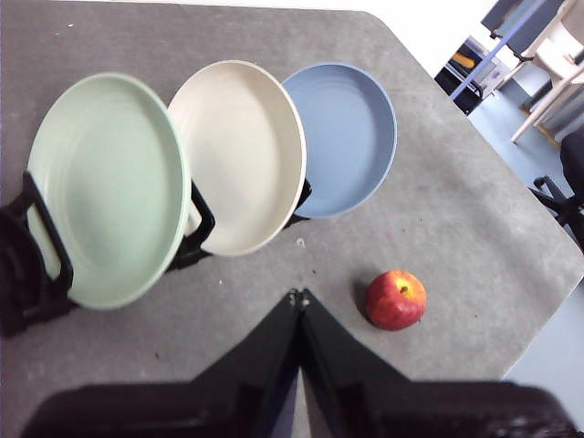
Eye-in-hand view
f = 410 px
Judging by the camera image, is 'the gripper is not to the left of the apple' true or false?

false

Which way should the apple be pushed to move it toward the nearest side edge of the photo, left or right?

right

